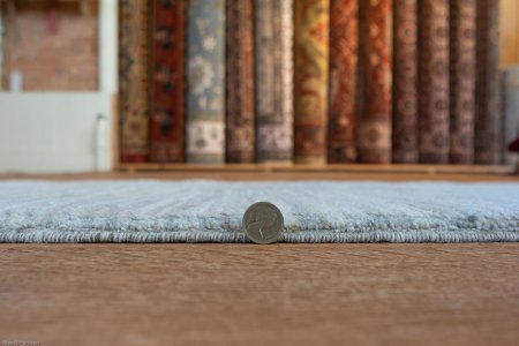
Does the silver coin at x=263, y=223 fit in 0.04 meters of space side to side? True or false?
true

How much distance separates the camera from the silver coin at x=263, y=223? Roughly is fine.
The camera is 0.47 meters from the silver coin at x=263, y=223.

